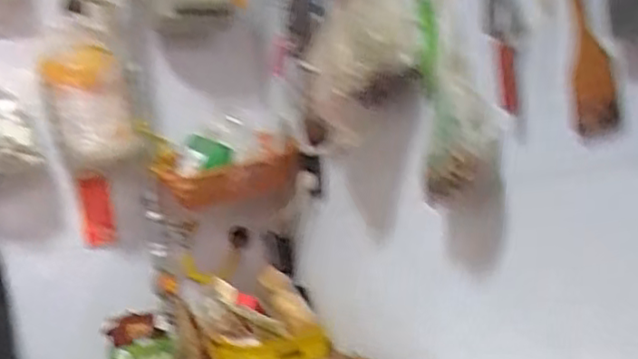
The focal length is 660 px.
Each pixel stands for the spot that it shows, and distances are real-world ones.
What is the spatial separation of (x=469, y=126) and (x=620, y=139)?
0.212 m

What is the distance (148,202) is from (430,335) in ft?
2.160

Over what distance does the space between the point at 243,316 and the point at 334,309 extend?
221 millimetres

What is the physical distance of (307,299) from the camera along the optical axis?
153.2 cm

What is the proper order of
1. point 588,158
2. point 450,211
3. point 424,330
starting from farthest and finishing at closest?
point 424,330
point 450,211
point 588,158

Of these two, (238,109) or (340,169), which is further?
(238,109)

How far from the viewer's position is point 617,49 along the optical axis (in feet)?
2.358

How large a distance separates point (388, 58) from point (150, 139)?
0.611 m

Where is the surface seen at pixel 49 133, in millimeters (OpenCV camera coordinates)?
(-578, -98, 1423)

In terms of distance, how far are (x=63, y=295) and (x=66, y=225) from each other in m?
0.153

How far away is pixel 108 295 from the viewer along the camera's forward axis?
1453mm

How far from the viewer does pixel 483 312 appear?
1.165 metres

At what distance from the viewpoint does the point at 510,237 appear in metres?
1.003

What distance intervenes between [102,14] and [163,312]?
0.679m

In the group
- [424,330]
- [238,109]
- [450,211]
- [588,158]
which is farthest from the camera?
[238,109]

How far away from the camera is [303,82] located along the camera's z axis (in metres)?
1.269

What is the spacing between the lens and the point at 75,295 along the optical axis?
4.779 ft

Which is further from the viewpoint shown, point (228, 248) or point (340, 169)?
point (228, 248)

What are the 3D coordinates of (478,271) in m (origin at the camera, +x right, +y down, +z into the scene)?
(0.265, 0.152, 1.099)

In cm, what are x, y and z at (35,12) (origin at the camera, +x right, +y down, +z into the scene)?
(-64.1, -37.8, 150.1)

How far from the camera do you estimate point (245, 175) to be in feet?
4.839

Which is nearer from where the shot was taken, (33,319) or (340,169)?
(340,169)

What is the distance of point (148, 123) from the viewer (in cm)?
142.5
